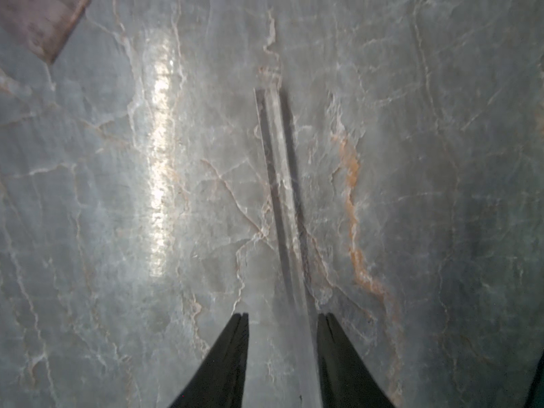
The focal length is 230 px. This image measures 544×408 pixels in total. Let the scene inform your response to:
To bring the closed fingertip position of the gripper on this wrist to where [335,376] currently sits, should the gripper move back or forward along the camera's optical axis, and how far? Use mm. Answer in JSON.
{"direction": "back", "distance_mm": 26}

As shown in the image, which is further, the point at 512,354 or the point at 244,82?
the point at 512,354

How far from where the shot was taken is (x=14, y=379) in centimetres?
14.0

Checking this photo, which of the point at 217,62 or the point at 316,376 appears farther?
the point at 316,376

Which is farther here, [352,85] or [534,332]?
[534,332]

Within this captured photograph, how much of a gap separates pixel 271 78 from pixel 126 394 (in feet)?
0.607

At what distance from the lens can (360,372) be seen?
0.212 ft

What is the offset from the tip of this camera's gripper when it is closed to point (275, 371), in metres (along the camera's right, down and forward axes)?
(-0.002, 0.043, 0.040)

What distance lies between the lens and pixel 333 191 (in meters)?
0.113

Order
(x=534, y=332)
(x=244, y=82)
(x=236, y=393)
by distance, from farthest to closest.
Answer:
(x=534, y=332)
(x=244, y=82)
(x=236, y=393)

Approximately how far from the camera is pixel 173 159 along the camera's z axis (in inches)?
4.40

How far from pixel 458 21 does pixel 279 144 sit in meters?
0.093

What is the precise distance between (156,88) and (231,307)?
109 mm

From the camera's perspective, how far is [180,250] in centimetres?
12.2

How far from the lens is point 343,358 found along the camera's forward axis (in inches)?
2.72

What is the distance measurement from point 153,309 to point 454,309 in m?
0.167

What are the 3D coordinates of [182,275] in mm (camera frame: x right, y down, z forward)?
(-48, 35, 124)

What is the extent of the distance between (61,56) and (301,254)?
0.459 ft

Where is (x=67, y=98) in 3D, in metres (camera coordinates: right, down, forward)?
(-0.094, -0.045, 0.107)

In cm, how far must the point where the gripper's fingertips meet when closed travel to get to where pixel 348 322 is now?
5.3

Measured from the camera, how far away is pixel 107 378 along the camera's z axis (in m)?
0.139

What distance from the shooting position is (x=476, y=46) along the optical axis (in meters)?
0.098

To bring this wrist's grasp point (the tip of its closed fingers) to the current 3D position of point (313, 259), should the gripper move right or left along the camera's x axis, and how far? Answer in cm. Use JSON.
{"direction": "right", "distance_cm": 1.9}

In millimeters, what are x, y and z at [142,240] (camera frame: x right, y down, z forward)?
(-67, 17, 121)

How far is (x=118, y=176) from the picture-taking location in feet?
0.374

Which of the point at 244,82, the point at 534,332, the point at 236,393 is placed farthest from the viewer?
the point at 534,332

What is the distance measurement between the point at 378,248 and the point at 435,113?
2.63 inches
